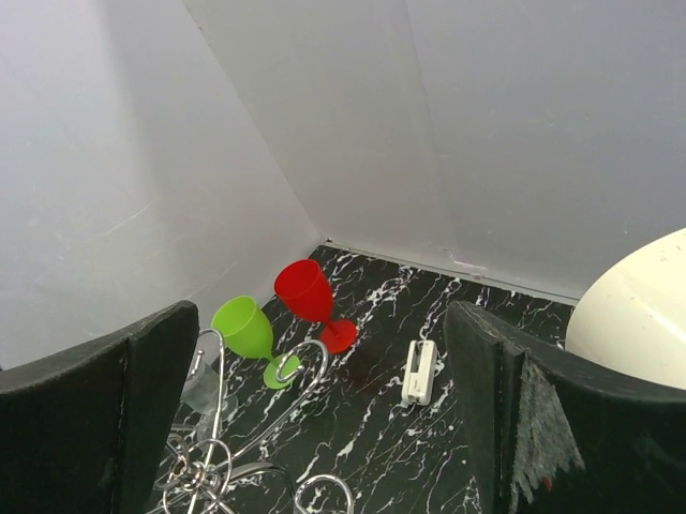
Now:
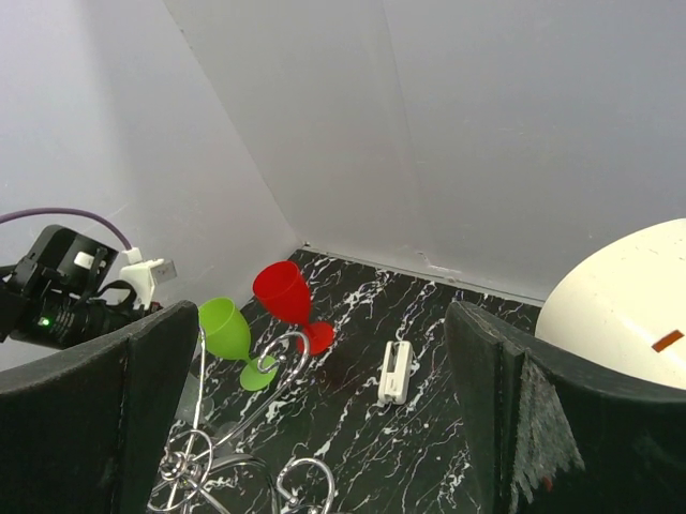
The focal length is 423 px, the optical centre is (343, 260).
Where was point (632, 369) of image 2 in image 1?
[674, 381]
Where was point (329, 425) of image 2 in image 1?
[352, 425]
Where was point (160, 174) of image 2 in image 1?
[182, 173]
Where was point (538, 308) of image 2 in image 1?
[570, 307]
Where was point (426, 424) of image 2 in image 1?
[451, 426]
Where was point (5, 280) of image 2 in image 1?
moved
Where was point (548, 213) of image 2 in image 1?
[579, 208]
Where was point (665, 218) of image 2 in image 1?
out of view
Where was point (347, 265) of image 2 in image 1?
[370, 261]
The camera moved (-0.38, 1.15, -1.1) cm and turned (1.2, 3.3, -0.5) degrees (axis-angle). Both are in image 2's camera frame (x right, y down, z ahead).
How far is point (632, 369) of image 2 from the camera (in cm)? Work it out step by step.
Match in image 1: (674, 381)
Lens distortion: small
Without the rotation = (674, 381) rotated by (-1.2, -3.3, 0.5) degrees = (637, 388)
Parallax in y = 388 - 369 = 19 px
Pixels from centre = 388 - 260 = 128 px
Depth = (focal length * move down - pixels from centre * move ahead) / parallax = (423 * 1.15 - 128 * (-1.1)) / 19 = (486.45 - (-140.8)) / 19 = 627.25 / 19 = 33.0 cm
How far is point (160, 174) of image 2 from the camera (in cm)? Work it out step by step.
Match in image 1: (182, 173)
Lens distortion: small
Without the rotation = (182, 173) rotated by (-1.2, -3.3, 0.5) degrees = (155, 179)
Parallax in x = 155 - 160 = -5 px, too small to triangulate
Depth by eye ≈ 77.9 cm
